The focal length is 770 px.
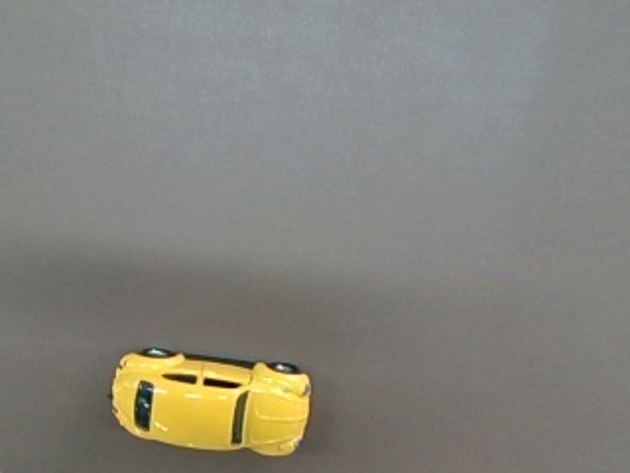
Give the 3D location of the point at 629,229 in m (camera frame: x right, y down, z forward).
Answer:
(0.167, -0.003, 0.421)

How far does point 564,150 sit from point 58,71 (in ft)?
0.872

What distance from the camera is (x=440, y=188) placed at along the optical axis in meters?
0.411

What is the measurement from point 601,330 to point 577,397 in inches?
1.56

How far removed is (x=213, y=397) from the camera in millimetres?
377

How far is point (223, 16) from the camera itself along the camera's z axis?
0.392 metres

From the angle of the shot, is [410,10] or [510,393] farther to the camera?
[510,393]

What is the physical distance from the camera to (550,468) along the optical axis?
1.421 feet

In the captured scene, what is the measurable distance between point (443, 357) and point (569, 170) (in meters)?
0.119

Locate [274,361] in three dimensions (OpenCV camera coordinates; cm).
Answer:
(-2.3, 6.9, 41.5)

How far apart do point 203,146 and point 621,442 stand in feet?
0.935

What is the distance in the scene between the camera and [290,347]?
415mm

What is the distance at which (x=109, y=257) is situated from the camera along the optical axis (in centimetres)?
40.2

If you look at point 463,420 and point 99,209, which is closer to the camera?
point 99,209

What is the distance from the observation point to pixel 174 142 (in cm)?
39.7

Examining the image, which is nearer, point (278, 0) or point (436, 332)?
point (278, 0)

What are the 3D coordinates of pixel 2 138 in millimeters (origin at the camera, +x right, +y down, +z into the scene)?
(-162, -51, 390)

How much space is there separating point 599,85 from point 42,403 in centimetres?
34.2

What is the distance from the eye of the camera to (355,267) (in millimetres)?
412

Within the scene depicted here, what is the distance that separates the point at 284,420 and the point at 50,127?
0.195 meters

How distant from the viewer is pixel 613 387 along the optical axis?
43.0 centimetres
